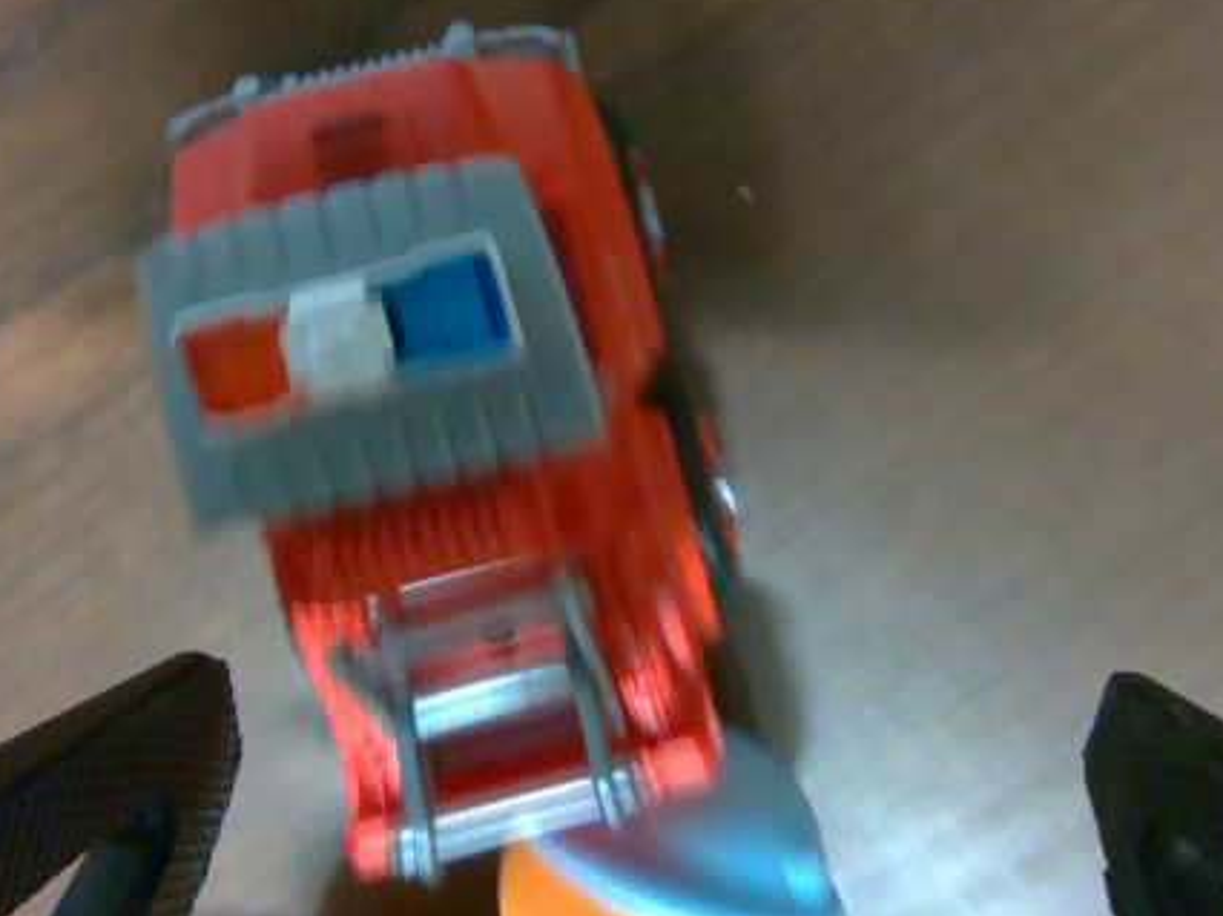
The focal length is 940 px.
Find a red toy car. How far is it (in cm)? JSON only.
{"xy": [432, 409], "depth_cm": 8.5}
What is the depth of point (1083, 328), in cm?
15.8
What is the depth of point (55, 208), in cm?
14.5
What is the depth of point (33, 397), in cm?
15.0
